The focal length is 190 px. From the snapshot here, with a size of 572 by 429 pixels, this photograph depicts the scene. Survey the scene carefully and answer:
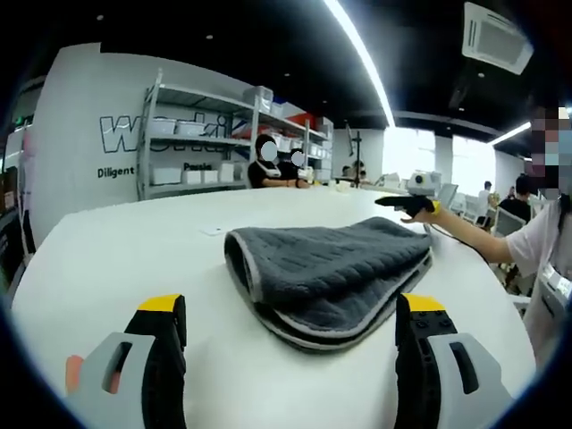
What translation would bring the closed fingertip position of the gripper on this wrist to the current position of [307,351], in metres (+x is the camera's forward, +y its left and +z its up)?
(0.000, -0.017, -0.061)

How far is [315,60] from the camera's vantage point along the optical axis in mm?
2269

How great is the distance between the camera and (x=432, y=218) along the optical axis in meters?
0.412

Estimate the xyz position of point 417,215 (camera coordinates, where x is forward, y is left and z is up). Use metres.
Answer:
(0.448, -0.362, -0.004)

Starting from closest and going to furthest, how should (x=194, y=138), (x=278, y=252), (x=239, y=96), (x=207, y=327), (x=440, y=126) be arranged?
(x=207, y=327)
(x=278, y=252)
(x=194, y=138)
(x=239, y=96)
(x=440, y=126)

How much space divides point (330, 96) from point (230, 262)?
4561 mm

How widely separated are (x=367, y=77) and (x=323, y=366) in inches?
153.31

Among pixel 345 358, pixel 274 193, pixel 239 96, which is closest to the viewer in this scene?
pixel 345 358

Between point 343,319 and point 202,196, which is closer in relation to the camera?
point 343,319

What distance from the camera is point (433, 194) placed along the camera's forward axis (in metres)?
0.390

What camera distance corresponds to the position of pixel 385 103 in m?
3.102

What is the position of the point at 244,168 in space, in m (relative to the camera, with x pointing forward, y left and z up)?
(2.619, 0.652, 0.660)

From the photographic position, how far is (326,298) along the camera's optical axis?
0.164 metres

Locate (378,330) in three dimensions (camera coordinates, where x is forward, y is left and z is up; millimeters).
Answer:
(143, -85, -111)

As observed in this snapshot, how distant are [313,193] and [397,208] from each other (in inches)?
30.57

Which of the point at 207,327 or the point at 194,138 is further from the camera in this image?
the point at 194,138

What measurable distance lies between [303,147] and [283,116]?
39.92 inches

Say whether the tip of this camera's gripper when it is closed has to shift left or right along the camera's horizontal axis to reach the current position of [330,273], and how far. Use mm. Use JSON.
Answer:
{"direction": "right", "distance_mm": 41}

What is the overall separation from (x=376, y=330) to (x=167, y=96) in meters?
2.591

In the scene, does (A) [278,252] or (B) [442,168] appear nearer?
(A) [278,252]

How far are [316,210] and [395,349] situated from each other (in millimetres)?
574

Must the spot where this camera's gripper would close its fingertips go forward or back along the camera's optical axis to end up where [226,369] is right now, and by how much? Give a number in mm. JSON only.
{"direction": "back", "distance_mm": 26}

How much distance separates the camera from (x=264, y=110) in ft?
8.627

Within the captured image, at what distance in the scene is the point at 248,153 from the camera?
3.098m

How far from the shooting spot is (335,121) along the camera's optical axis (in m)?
5.129

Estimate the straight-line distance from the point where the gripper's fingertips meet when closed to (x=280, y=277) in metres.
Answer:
0.032

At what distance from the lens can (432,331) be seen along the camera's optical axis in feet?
0.182
